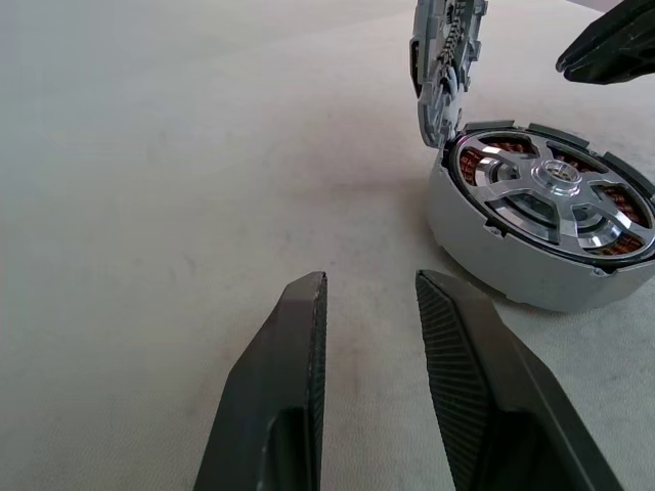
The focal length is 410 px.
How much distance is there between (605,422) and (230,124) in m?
0.196

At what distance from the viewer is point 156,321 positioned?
12.3 cm

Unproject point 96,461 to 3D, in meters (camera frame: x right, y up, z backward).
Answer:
(-0.056, -0.052, -0.095)

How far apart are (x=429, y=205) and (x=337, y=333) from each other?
0.070 m

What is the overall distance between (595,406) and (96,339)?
15.4 centimetres

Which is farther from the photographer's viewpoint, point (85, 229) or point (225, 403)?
point (85, 229)

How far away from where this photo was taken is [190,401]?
0.108 meters

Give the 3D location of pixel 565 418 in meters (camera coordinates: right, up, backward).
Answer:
(0.037, -0.027, -0.063)

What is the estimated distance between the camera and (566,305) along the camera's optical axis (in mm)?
141

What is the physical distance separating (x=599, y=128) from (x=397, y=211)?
0.180 meters

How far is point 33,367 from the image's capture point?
10.8 cm

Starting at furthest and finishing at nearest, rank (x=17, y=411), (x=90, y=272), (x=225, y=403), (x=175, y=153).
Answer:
(x=175, y=153) → (x=90, y=272) → (x=17, y=411) → (x=225, y=403)

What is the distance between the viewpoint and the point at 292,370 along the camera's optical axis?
6.7cm

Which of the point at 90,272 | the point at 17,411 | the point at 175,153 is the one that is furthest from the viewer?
the point at 175,153

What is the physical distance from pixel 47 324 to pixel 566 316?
175 mm

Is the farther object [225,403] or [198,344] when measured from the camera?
[198,344]

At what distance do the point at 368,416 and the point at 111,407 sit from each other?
0.069 meters

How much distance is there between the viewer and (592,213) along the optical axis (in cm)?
15.9

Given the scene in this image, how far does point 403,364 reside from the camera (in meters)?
0.124

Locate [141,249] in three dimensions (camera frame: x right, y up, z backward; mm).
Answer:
(-66, -1, -142)

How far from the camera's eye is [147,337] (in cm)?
11.9

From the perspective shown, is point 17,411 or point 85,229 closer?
point 17,411

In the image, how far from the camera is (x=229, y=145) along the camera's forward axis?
0.191 m
